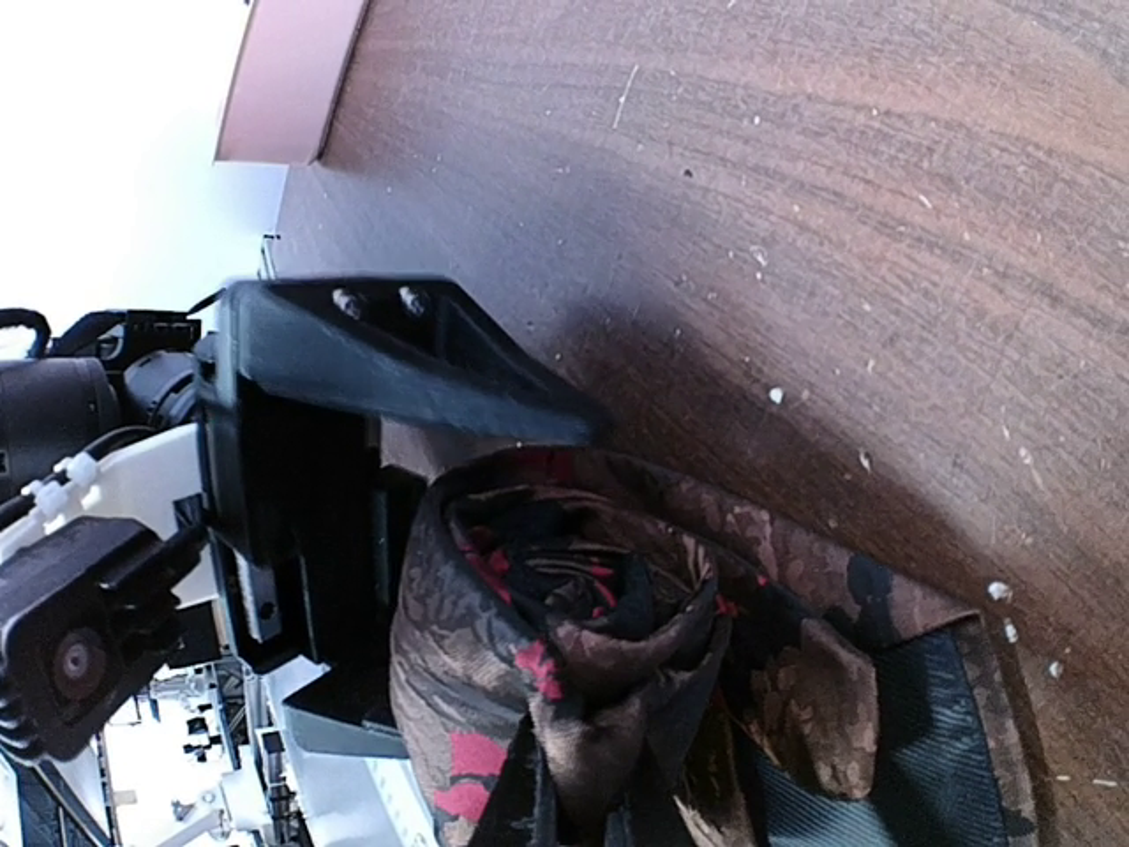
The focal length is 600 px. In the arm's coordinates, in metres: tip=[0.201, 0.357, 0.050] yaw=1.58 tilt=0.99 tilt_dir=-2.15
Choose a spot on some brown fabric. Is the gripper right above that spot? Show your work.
Brown fabric: pixel (593, 592)
Where the gripper would land: (730, 681)
Offset right in the image ≈ 0.002 m
Offset up in the image ≈ 0.027 m
Image right, in the arm's axes = (cos(yaw), sin(yaw)) = (cos(1.58), sin(1.58)) = (-0.009, 1.000)
Image up, in the arm's axes = (-sin(yaw), cos(yaw)) = (-1.000, -0.009)
Move = offset right × image right + offset up × image up = 0.002 × (-0.009, 1.000) + 0.027 × (-1.000, -0.009) = (-0.027, 0.002) m
Target = tip + move = (0.201, 0.357) + (-0.027, 0.002) = (0.174, 0.359) m
Length of the move = √((-0.027)² + 0.002²) = 0.027 m
Lined up (within 0.02 m)? 0.027 ≥ 0.02, so no
